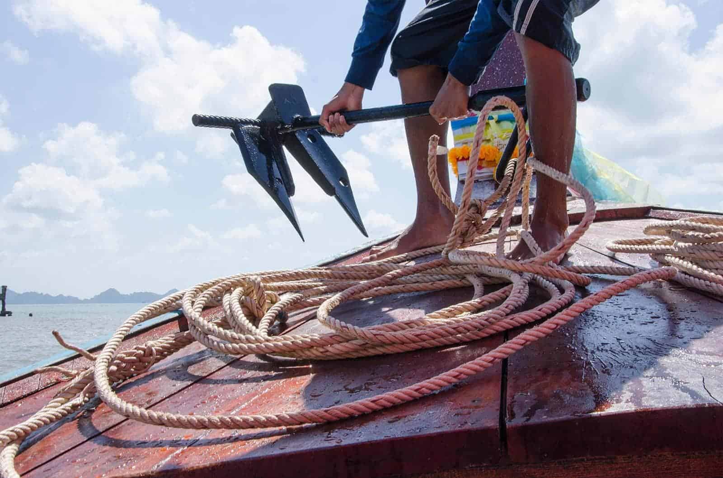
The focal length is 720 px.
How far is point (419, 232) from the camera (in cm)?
133.9
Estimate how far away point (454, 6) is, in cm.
135.7
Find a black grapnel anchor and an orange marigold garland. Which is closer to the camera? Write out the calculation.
Black grapnel anchor: at (314, 147), depth ≈ 149.0 cm
Orange marigold garland: at (484, 159), depth ≈ 224.0 cm
Comparison: 149.0 < 224.0
Closer: black grapnel anchor
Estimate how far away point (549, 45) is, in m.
1.056
